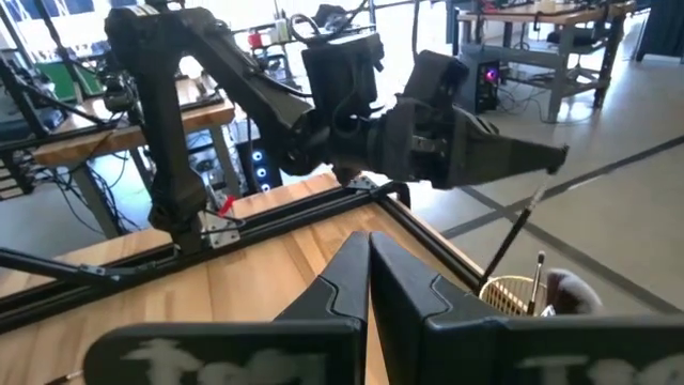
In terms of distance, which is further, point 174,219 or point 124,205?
point 124,205

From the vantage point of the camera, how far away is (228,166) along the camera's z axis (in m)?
1.65

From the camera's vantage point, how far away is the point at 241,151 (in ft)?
7.02

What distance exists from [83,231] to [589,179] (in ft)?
10.70

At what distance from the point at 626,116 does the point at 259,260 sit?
352.2 centimetres

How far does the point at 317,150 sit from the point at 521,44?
11.937 feet

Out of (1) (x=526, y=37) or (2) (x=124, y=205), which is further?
(1) (x=526, y=37)

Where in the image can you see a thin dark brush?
(513, 237)

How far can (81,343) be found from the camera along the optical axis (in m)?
0.50

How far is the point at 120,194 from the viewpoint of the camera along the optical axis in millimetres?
2651

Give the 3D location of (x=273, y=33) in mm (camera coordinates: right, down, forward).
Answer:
(-779, -1803, 4023)

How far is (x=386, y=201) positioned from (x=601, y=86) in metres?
3.46

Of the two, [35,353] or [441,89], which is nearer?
[441,89]

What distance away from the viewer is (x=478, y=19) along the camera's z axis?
3413 millimetres

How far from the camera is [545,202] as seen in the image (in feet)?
6.69

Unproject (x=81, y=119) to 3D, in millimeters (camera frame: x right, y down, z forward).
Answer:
(-1207, -327, 1610)

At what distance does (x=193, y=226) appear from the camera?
0.60 meters

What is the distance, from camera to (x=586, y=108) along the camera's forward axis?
3142mm
